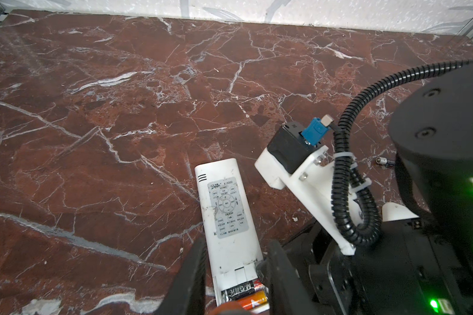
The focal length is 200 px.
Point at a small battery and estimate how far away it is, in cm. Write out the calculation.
Position in the image: (249, 287)
Opposite edges: (223, 297), (262, 283)
Size in the image = √((262 - 223)² + (297 - 283)²) = 41 px
True size ≈ 4.0 cm
Distance from the camera = focal length × true size / size in the image = 200 × 4.0 / 41 = 19.5 cm
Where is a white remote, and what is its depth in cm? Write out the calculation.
Position in the image: (233, 247)
Opposite edges: (205, 234), (254, 227)
Size in the image = √((254 - 205)² + (234 - 227)²) = 49 px
True size ≈ 5.4 cm
Distance from the camera = focal length × true size / size in the image = 200 × 5.4 / 49 = 22.0 cm
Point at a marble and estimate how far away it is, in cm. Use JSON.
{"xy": [95, 103], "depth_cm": 30.8}
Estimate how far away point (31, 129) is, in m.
0.28
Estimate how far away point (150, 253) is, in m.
0.22
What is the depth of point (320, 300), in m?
0.12
